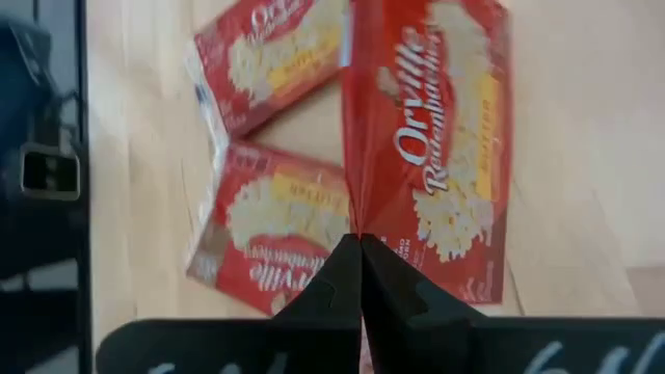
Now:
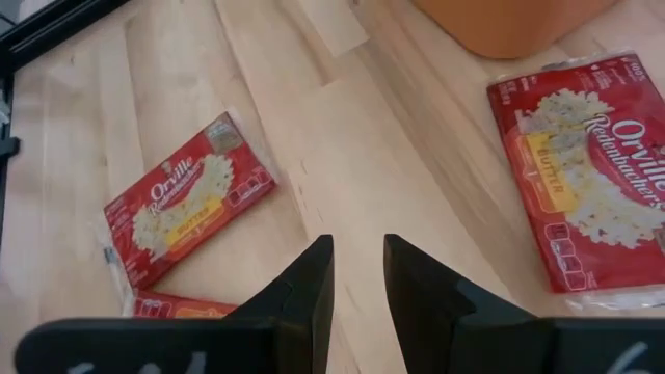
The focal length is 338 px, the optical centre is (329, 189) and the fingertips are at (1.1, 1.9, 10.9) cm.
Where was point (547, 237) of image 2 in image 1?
out of view
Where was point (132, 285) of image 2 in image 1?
[227, 131]
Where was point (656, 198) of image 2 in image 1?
out of view
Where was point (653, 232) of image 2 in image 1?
out of view
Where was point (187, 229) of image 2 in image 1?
[298, 68]
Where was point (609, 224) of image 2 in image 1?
out of view
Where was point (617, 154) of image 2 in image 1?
out of view
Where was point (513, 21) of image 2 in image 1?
out of view
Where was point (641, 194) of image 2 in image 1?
out of view
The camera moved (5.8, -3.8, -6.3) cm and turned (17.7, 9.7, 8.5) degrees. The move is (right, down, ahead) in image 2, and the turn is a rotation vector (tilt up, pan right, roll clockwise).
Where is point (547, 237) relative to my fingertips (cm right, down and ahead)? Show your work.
Match in image 1: out of view, so can't triangulate
Depth by eye ≈ 21.5 cm
Right of the camera = (x - centre x) * depth / focal length = (547 - 329) * 21.5 / 338 = 13.9 cm
Down from the camera = (y - centre y) * depth / focal length = (237 - 189) * 21.5 / 338 = 3.1 cm
From the fingertips = (right, down, depth) - fingertips = (13.9, 3.1, 21.5) - (1.1, 1.9, 10.9) = (12.8, 1.2, 10.6) cm
Between the fingers? no
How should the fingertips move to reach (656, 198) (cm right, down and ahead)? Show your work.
Match in image 1: out of view, so can't triangulate
Depth by eye ≈ 20.6 cm
Right of the camera ≈ 20.2 cm
Down from the camera ≈ 0.6 cm
From the fingertips = (right, down, depth) - fingertips = (20.2, 0.6, 20.6) - (1.1, 1.9, 10.9) = (19.1, -1.3, 9.7) cm
Between the fingers? no
